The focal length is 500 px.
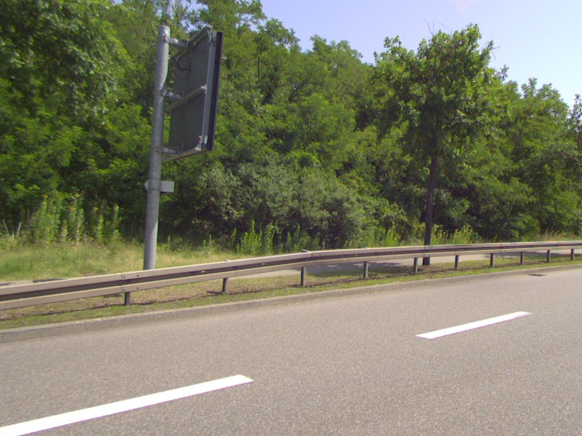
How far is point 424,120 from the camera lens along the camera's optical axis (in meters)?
13.4

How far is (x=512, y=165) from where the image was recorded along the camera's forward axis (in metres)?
26.6

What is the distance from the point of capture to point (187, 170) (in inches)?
729

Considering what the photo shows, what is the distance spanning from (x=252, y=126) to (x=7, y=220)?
877cm

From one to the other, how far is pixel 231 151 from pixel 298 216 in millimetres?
3410

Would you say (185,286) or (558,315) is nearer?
(558,315)

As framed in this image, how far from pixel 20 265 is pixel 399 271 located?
910 cm

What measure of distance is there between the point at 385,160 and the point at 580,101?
917 centimetres

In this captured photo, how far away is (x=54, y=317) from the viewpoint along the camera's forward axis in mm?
7276

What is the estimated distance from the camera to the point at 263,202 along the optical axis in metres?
17.8

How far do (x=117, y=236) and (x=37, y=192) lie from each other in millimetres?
2603

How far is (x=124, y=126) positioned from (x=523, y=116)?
2118 centimetres

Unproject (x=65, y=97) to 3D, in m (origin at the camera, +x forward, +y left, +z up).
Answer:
(7.87, 3.38, 1.74)

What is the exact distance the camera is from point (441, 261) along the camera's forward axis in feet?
54.5

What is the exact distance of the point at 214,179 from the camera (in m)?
17.4

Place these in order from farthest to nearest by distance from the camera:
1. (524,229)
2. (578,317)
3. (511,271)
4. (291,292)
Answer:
(524,229)
(511,271)
(291,292)
(578,317)

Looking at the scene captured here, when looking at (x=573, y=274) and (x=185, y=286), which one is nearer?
(x=185, y=286)

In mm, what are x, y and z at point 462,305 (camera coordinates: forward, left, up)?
(9221, -3220, -1568)

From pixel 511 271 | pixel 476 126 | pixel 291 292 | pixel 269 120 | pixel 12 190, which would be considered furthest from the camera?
pixel 269 120

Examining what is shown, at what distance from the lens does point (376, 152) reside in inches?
997

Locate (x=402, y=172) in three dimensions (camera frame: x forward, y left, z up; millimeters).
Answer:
(27615, -6199, 2401)

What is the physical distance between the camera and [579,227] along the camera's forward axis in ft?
118
